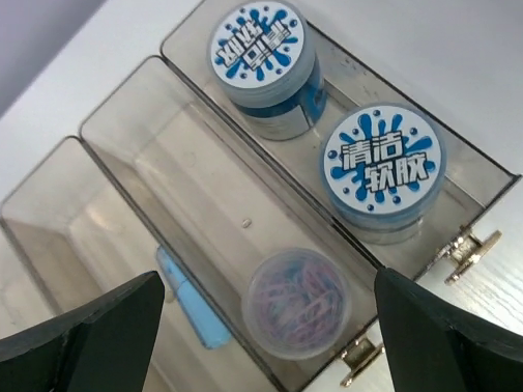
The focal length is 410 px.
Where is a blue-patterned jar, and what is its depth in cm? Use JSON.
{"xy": [265, 66], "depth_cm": 23.7}
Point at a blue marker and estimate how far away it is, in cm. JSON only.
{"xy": [212, 334], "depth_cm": 26.7}
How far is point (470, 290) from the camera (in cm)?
24.9
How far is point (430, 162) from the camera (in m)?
0.20
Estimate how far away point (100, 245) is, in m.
0.32
